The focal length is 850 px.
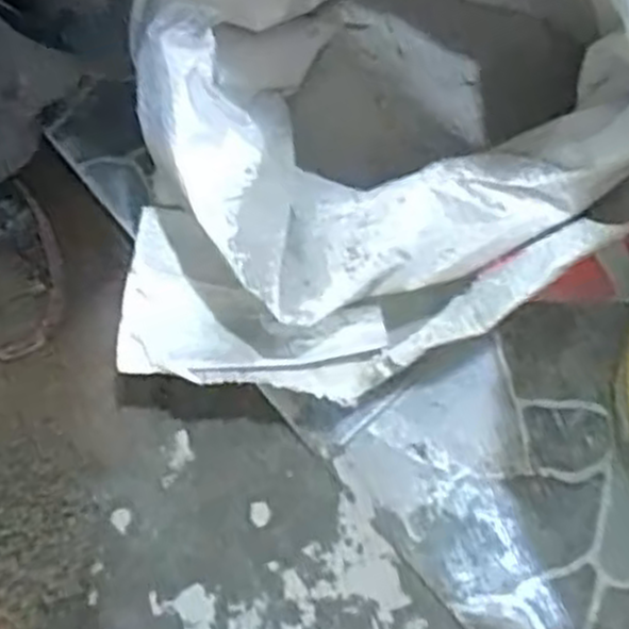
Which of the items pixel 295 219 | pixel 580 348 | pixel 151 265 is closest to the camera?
pixel 295 219

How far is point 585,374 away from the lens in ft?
1.894

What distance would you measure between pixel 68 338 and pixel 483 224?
33.0cm

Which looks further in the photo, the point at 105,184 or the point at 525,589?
the point at 105,184

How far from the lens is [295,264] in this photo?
0.465 meters

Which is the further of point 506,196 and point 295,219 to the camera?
point 295,219

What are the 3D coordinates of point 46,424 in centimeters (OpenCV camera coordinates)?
(-18.6, 7.5, 60.2)

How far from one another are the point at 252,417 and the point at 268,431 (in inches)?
0.57

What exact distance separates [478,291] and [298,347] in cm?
11.6

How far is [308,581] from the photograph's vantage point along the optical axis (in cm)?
55.8

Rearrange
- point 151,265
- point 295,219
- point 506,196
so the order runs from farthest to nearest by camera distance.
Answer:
point 151,265
point 295,219
point 506,196

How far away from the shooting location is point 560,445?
566 mm

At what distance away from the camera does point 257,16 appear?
485 mm

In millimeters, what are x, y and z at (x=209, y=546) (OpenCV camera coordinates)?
(-68, 148, 569)

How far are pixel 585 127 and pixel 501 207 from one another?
0.060 m

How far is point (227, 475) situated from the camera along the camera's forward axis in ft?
1.914

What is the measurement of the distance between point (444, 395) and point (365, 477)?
7.5 centimetres

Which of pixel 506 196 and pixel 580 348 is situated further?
pixel 580 348

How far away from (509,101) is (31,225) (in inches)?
14.26

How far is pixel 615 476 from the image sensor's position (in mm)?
552

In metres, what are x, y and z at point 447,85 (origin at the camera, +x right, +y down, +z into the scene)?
(0.100, -0.172, 0.621)

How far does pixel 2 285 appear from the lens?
1.955ft

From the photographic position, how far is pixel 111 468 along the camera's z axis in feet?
1.944
